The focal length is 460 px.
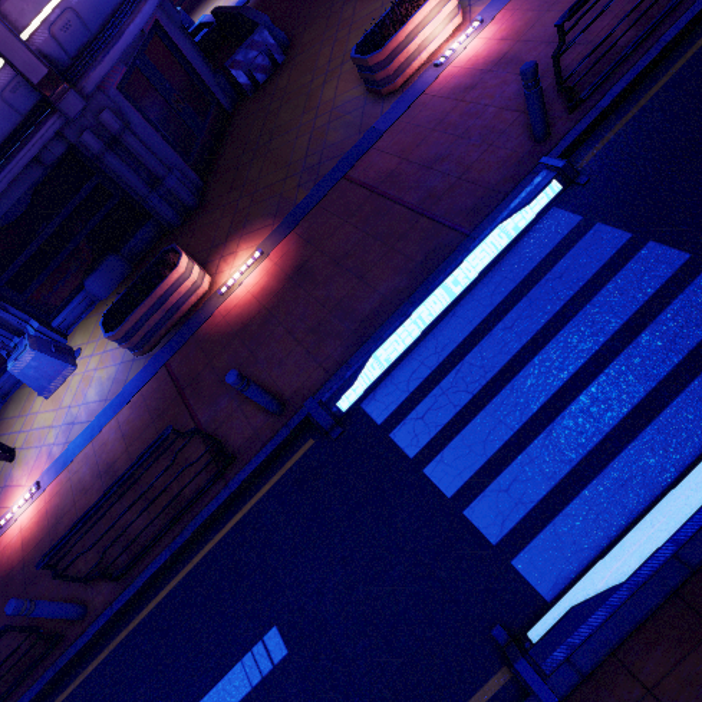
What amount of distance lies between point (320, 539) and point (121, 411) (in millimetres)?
5465

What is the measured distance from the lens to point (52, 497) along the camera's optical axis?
8.65 metres

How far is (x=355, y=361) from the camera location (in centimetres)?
657

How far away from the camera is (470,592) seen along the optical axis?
443 cm

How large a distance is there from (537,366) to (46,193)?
36.2 feet

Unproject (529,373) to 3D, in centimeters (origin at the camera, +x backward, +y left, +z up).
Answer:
(-537, -209, -30)

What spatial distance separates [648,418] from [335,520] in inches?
143

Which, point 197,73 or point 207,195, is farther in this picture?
point 197,73

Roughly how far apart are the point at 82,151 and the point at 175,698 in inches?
411

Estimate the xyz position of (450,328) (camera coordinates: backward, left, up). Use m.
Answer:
(-6.28, -1.35, 0.27)

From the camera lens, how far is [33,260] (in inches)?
436

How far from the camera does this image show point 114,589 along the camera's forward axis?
6604 mm

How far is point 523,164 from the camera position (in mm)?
6923

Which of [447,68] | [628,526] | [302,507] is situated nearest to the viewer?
[628,526]

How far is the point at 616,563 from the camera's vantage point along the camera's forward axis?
12.7ft

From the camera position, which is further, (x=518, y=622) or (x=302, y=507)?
(x=302, y=507)

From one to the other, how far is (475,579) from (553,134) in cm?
617

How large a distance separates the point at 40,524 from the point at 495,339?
8779 millimetres

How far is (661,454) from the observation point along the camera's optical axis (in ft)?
14.0

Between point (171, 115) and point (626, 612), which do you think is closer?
point (626, 612)

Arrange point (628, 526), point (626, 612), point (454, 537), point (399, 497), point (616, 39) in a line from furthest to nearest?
point (616, 39)
point (399, 497)
point (454, 537)
point (628, 526)
point (626, 612)

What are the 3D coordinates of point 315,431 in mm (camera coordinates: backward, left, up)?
(-6518, 513, -1188)

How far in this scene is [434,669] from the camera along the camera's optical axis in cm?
421
